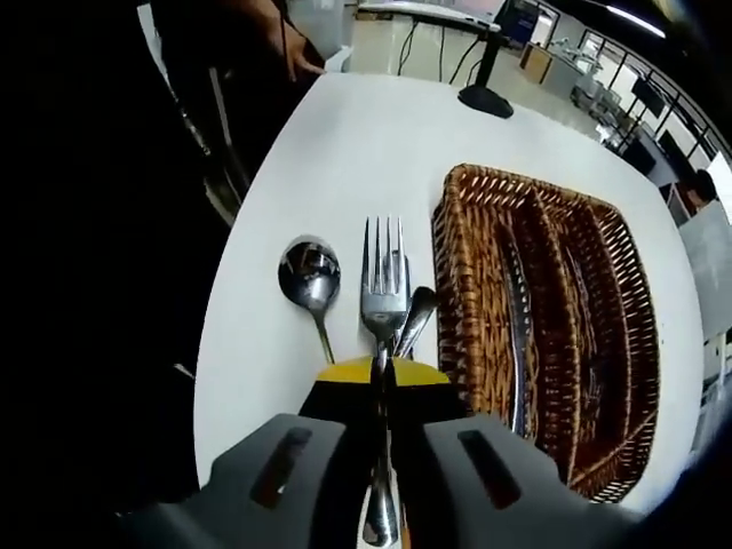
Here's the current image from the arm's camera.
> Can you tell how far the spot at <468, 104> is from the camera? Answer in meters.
Its depth is about 0.326 meters.
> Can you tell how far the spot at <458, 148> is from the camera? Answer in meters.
Its depth is about 0.265 meters.
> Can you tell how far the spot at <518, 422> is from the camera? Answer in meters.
Its depth is about 0.124 meters.
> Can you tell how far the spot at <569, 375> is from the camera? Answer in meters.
Its depth is about 0.111 meters.
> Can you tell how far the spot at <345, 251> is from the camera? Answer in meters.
Its depth is about 0.188 meters.
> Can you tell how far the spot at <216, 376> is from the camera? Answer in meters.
Its depth is about 0.132 meters.
